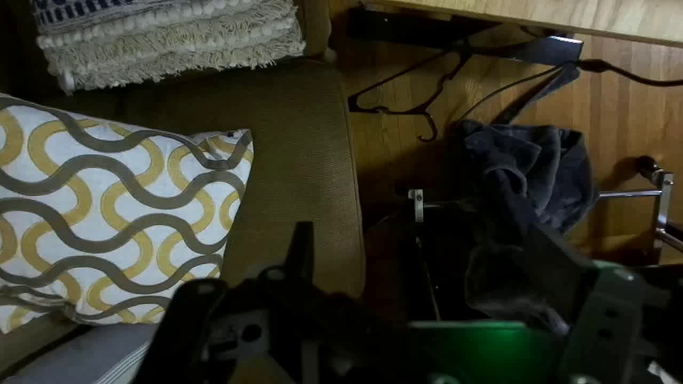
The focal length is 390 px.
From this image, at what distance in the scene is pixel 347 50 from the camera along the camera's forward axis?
119.8 centimetres

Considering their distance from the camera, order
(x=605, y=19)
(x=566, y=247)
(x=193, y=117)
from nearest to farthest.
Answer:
(x=566, y=247) < (x=605, y=19) < (x=193, y=117)

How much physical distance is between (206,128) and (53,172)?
0.888 feet

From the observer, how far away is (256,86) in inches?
30.80

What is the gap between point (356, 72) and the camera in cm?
121.6

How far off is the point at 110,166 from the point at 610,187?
1376 mm

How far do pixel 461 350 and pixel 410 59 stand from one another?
120.5 centimetres

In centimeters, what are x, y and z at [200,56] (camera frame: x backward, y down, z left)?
(-72.0, -25.3, 26.6)

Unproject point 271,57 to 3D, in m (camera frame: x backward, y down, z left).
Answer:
(-0.723, -0.251, 0.136)

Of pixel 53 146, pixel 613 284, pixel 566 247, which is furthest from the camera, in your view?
pixel 53 146

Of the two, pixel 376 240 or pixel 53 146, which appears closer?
pixel 53 146

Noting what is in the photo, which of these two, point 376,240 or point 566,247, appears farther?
point 376,240

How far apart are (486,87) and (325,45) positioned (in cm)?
63.9

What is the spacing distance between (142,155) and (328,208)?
370mm

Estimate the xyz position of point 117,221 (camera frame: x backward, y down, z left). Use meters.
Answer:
(-0.693, 0.049, 0.402)

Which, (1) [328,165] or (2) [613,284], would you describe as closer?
(2) [613,284]

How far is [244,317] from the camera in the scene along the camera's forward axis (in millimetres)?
110

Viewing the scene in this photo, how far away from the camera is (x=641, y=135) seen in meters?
1.195

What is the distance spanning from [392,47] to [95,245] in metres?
0.935

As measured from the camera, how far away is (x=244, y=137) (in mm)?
783

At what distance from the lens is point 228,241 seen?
872 mm

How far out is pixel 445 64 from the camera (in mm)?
1194

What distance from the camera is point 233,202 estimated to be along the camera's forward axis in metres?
0.783
